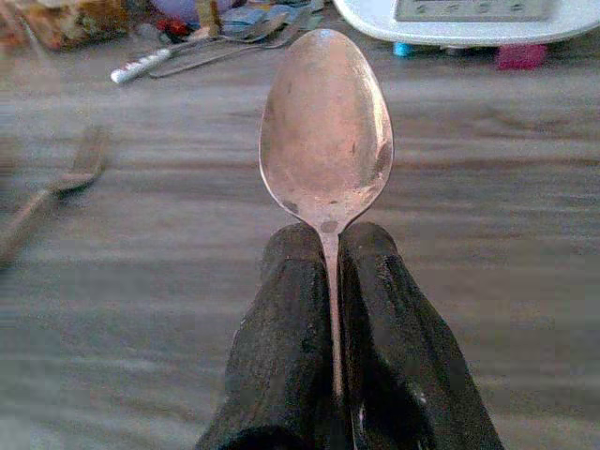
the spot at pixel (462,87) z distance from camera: 25.6 cm.
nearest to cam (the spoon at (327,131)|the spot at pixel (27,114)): The spoon at (327,131).
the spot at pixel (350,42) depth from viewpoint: 12.4 cm.
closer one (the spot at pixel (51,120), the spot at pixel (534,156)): The spot at pixel (534,156).
